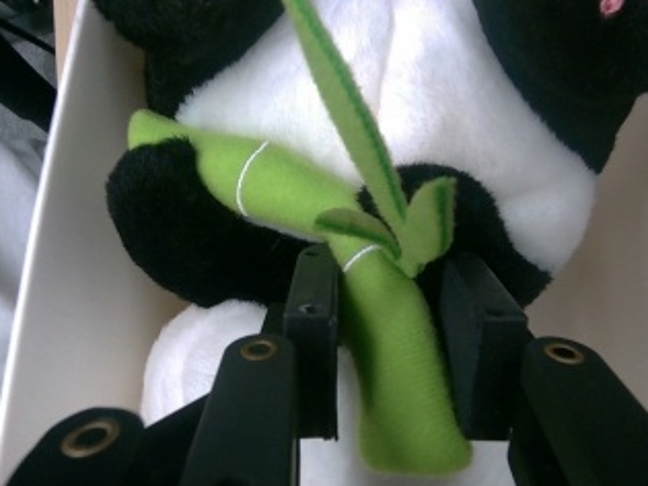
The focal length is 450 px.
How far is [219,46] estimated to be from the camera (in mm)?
97

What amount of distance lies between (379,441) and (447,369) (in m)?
0.019

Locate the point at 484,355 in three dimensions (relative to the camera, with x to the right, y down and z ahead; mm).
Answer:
(26, 18, 72)

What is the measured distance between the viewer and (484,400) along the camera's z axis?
7.5 cm

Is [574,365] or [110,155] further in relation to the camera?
[110,155]

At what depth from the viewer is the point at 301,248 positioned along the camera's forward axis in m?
0.116

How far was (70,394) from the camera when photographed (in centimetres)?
13.8

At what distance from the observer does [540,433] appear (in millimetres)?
65

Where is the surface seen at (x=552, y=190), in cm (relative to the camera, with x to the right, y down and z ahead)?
(4.9, -1.1, 9.4)

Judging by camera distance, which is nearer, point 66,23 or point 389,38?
point 389,38

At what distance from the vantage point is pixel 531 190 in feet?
0.307

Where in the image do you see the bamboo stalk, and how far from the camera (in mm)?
(389, 346), 84 mm

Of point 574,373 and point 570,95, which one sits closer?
point 574,373

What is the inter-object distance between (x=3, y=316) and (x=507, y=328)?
1.267 ft

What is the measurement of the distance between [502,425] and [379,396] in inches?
0.87

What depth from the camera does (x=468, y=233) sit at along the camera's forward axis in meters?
0.096

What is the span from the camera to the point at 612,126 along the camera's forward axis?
0.091 meters

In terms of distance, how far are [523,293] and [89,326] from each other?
13.0 cm
